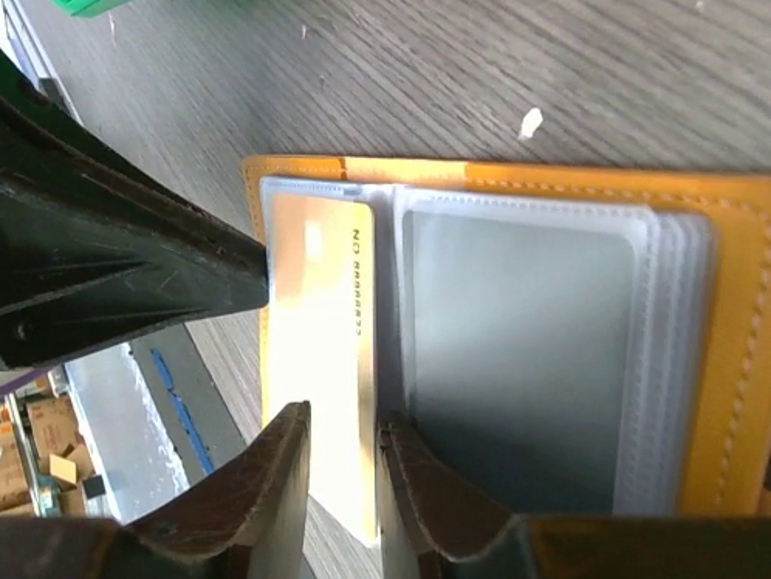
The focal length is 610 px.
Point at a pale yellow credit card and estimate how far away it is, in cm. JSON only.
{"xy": [321, 237], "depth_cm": 15.0}
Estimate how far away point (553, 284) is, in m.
0.097
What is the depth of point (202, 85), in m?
0.220
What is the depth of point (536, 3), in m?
0.096
